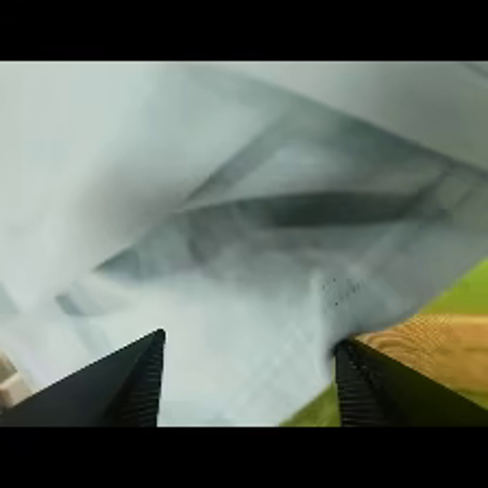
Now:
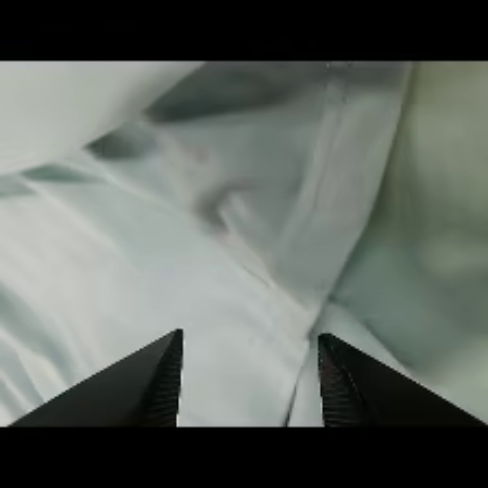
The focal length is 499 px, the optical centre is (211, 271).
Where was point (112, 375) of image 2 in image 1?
on the gripper
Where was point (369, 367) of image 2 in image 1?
on the gripper
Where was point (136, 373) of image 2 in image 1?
on the gripper
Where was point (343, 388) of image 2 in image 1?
on the gripper
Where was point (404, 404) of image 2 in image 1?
on the gripper
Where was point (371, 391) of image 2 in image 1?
on the gripper
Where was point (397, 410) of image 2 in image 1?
on the gripper
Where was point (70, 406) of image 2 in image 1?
on the gripper
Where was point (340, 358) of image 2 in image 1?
on the gripper
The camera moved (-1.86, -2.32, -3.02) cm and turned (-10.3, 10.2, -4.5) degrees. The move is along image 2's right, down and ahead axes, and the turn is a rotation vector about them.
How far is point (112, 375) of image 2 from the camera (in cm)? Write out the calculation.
Match in image 1: it moves with the camera, so can't triangulate
Estimated depth ~ 12.6 cm
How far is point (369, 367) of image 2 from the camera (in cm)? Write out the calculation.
Match in image 1: it moves with the camera, so can't triangulate
Estimated depth ~ 13.3 cm
